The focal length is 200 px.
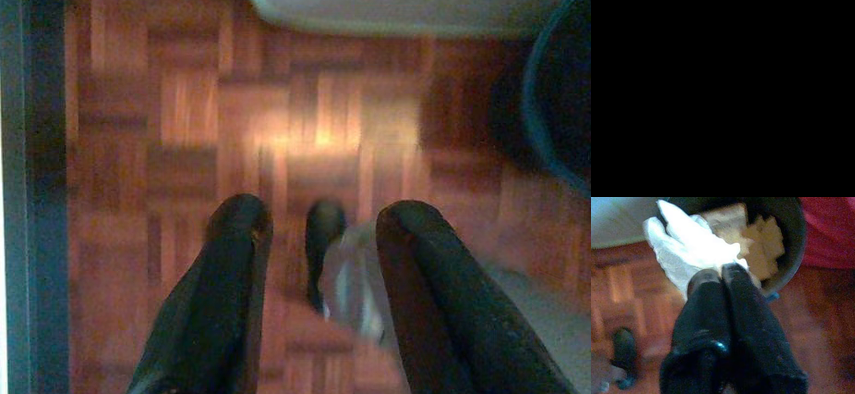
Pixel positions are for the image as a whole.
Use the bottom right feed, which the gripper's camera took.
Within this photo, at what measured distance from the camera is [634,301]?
65.9cm

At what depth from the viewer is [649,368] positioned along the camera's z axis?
0.65 m

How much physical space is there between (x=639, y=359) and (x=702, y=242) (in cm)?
64.9

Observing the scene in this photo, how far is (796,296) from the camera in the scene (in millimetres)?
651

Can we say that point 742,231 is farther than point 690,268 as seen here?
Yes

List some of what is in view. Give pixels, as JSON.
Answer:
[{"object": "black bin", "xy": [787, 226]}]

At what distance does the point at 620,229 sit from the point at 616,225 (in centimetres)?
3.4

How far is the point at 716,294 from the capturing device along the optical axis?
0.06m

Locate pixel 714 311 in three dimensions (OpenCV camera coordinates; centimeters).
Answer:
(-0.3, 0.5, 5.9)

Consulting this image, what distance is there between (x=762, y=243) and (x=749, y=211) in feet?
0.30

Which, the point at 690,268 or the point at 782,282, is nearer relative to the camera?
the point at 690,268

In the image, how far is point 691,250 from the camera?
105 mm

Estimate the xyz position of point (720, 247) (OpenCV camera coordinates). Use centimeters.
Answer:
(-0.2, -2.7, 11.2)

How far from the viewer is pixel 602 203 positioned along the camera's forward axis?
440 mm

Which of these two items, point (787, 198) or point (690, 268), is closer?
point (690, 268)

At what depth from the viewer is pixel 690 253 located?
10.5cm

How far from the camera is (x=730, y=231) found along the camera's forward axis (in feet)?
1.60
